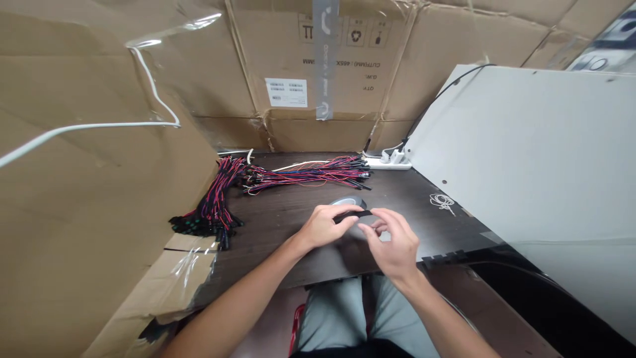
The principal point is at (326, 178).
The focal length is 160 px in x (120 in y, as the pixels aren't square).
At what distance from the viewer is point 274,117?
465mm

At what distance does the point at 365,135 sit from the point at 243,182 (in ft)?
1.474

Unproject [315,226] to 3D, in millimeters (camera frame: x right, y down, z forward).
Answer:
(-18, 103, 253)

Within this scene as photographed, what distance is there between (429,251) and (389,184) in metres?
0.243

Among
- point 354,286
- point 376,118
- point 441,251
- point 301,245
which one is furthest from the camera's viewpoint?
point 376,118

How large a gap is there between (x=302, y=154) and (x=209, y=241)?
1.472ft

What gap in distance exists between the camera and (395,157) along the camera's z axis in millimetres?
520

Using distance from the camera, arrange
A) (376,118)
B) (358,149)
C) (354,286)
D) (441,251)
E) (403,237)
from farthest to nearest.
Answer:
(358,149)
(376,118)
(354,286)
(441,251)
(403,237)

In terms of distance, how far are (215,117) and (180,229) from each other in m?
0.405

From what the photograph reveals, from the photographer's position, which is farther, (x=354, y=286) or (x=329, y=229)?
(x=354, y=286)

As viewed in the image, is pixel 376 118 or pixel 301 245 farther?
pixel 376 118

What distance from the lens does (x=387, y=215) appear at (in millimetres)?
252

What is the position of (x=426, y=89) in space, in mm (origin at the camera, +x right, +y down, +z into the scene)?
(283, -333, 443)

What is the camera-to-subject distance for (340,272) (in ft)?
0.931

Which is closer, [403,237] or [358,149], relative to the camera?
[403,237]

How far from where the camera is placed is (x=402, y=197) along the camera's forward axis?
44.4cm

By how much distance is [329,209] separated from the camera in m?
0.260

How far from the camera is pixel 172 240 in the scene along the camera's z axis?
0.300 metres

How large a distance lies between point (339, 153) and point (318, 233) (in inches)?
18.32

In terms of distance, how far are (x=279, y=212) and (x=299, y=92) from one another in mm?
413

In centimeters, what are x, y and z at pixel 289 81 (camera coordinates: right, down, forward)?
(-9.2, -31.9, 38.9)

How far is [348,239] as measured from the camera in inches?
12.97

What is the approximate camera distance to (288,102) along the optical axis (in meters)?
0.431
